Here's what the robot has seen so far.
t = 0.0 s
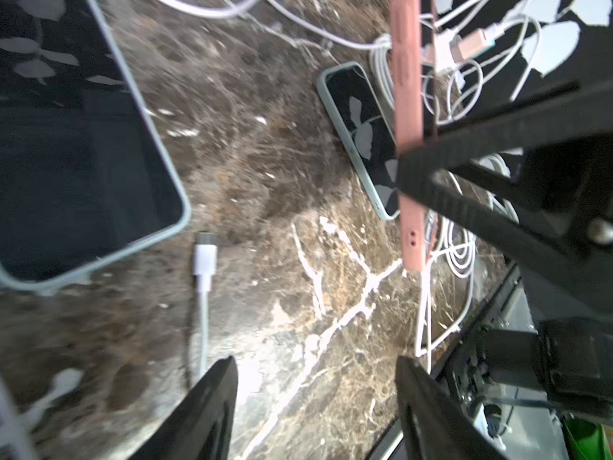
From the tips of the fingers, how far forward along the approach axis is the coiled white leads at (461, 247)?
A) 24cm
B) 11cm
A
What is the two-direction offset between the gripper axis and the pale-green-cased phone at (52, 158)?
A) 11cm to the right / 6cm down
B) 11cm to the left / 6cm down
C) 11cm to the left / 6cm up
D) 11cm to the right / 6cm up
C
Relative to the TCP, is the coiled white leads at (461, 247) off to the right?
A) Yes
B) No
A
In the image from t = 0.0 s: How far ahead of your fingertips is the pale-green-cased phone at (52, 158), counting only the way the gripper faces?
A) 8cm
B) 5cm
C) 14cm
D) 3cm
B
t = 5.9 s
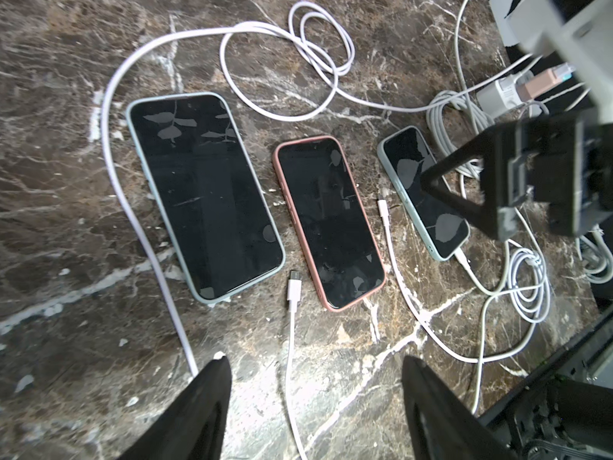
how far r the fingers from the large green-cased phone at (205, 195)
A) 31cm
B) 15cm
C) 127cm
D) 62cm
B
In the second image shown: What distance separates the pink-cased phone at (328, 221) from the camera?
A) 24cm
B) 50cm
A
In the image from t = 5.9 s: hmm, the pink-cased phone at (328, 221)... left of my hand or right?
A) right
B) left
A
